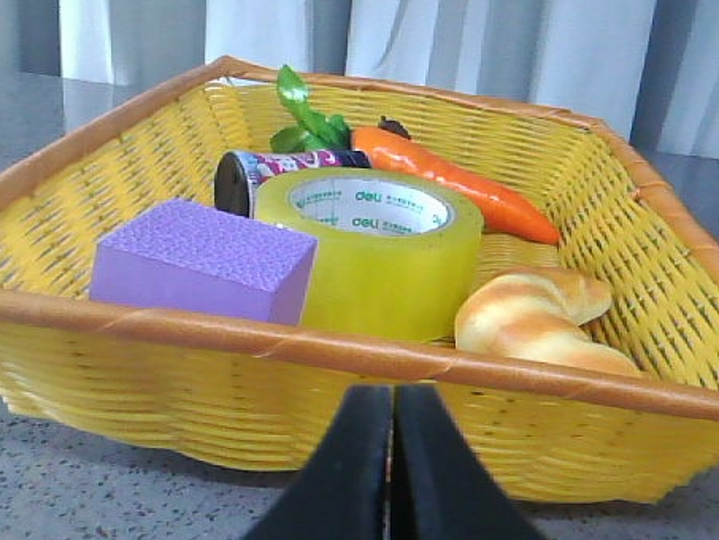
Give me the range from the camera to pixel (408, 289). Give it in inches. Roughly 13.2 inches from the viewpoint.
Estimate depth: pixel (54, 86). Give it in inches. Close to 28.4 inches.
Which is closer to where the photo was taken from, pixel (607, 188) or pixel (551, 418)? Pretty sure it's pixel (551, 418).
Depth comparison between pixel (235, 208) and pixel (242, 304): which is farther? Pixel (235, 208), I'd say.
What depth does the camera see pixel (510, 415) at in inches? Close to 9.4 inches.
